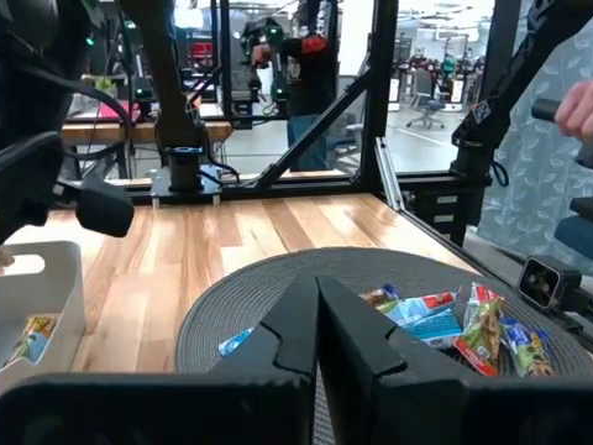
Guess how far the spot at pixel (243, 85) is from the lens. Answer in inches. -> 110.8 inches
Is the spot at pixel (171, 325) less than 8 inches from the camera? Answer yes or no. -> No
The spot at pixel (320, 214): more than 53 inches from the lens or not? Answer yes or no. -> No
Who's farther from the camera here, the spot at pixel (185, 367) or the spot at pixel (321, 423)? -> The spot at pixel (185, 367)
